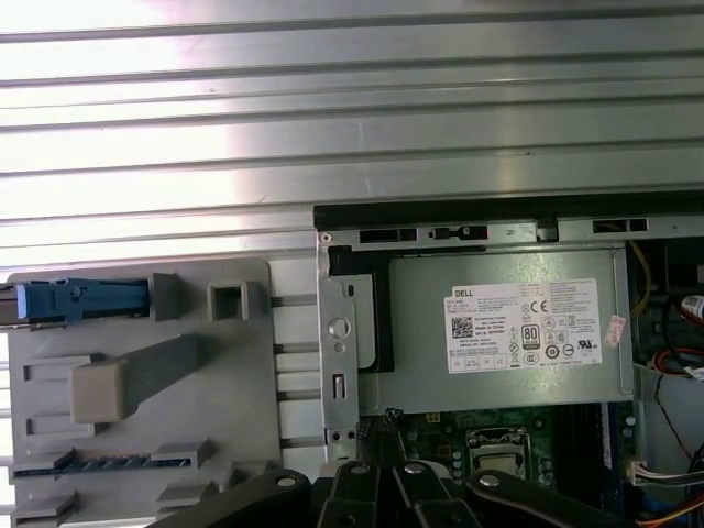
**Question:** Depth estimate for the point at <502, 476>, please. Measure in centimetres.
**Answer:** It's about 10.6 centimetres away.

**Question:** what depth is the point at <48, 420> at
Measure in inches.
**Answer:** 13.6 inches or so.

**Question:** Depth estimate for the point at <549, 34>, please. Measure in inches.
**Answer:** 14.8 inches or so.

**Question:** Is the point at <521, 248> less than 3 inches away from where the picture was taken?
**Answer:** No

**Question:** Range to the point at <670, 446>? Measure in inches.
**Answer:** About 13.8 inches.

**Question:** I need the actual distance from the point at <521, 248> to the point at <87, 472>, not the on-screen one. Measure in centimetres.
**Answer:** 35.7 centimetres or so.

